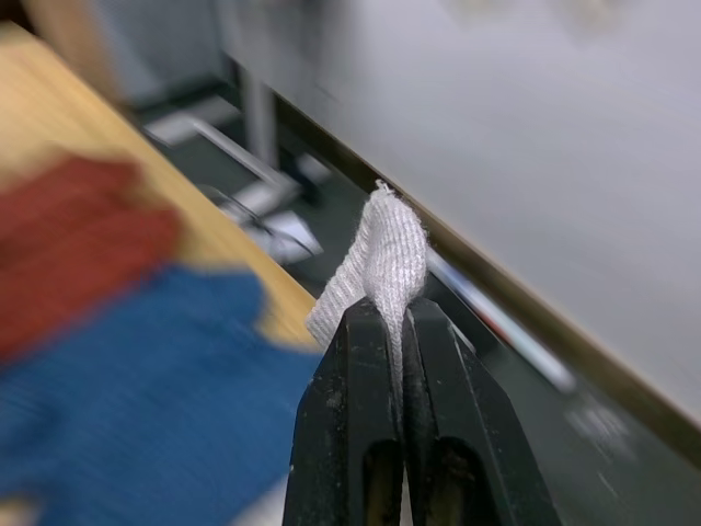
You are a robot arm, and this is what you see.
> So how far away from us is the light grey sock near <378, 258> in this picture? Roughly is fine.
Looks like 10 cm.
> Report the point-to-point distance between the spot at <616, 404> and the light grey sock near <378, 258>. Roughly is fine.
About 108 cm.
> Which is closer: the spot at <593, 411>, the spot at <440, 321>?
I'd say the spot at <440, 321>.
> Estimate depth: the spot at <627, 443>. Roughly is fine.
It's 89 cm away.
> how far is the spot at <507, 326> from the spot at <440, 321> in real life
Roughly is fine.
Somewhere around 105 cm.
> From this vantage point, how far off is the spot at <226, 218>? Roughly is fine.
It's 36 cm away.
